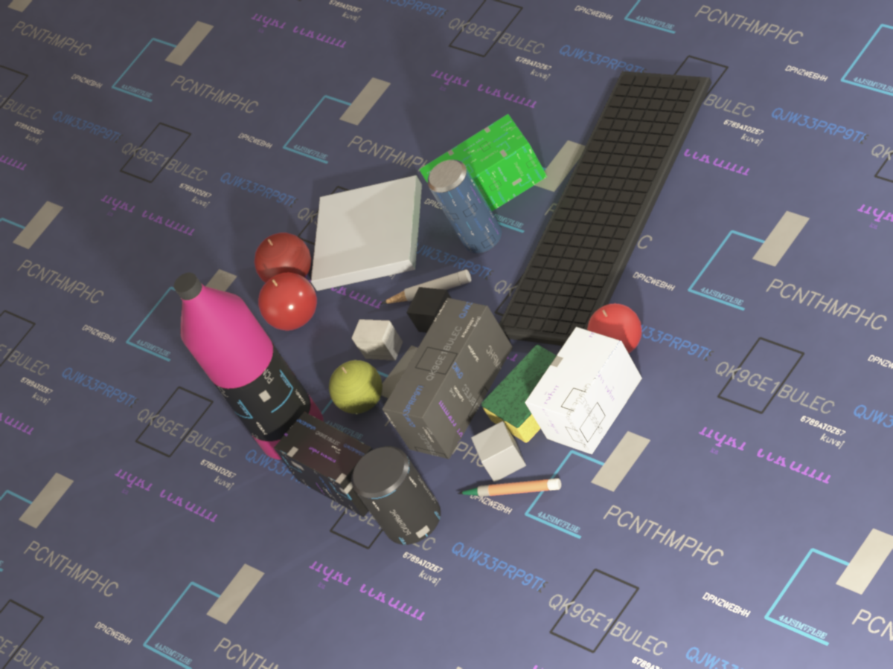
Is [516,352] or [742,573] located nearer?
[742,573]

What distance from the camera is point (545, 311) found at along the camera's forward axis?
3.661m

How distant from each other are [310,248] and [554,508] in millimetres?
617

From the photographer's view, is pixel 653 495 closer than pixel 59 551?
Yes

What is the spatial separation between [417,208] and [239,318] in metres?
0.424

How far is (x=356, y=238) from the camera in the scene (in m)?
3.863

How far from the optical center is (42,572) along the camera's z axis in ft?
12.272

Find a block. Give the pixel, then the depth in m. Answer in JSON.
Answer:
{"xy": [377, 340], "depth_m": 3.704}

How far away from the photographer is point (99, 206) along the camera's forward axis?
4.129 meters

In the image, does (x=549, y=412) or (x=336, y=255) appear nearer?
(x=549, y=412)

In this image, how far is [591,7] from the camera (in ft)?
13.097

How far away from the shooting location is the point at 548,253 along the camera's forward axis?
146.45 inches

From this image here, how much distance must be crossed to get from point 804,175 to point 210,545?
872 mm

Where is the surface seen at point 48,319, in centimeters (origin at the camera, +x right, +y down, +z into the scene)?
(-54.5, -2.1, 402.6)

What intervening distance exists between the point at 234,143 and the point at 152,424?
48.1 cm

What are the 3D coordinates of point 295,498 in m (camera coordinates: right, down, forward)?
(-0.188, 0.204, 3.654)

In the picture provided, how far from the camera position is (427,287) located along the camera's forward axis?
376.7 centimetres

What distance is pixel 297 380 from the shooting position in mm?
3663

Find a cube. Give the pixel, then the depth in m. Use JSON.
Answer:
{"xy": [426, 307], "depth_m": 3.709}
